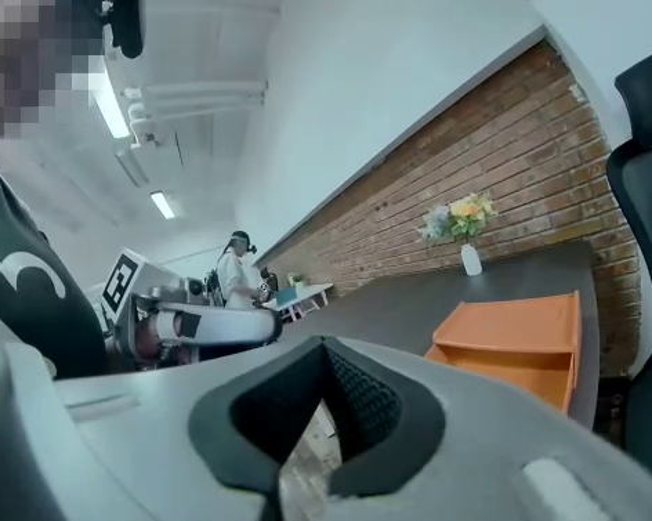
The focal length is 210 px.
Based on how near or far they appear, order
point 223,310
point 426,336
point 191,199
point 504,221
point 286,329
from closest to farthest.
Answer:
point 223,310
point 426,336
point 504,221
point 286,329
point 191,199

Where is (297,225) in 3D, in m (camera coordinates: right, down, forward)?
(-0.291, -0.353, 2.107)

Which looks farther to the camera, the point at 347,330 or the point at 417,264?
the point at 417,264

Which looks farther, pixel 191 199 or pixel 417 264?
pixel 191 199

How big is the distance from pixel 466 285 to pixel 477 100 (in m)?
0.71

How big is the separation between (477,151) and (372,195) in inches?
25.78

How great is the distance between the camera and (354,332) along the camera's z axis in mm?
737

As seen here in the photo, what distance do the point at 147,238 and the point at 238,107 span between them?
13.752 feet

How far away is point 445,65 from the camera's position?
50.4 centimetres

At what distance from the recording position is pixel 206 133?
89.64 inches

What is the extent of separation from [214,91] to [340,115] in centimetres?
134.3

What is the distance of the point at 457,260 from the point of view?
0.92 meters

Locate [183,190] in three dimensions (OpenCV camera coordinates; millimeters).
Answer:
(-2724, -1289, 3361)

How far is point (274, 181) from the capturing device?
2.13 metres

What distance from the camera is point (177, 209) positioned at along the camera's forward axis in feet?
12.99

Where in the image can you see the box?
(515, 339)

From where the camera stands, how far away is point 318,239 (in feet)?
6.55

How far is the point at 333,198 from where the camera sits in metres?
1.55
